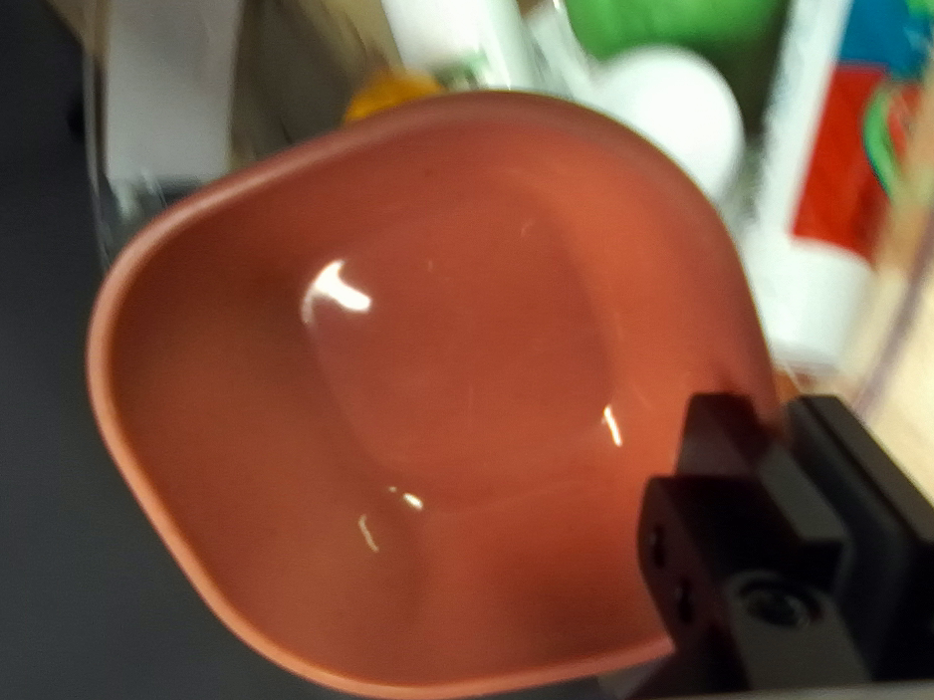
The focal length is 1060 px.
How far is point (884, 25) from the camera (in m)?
0.287
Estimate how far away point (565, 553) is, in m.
0.192
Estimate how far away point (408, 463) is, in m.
0.202
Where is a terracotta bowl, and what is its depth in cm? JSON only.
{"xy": [422, 322], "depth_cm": 18.6}
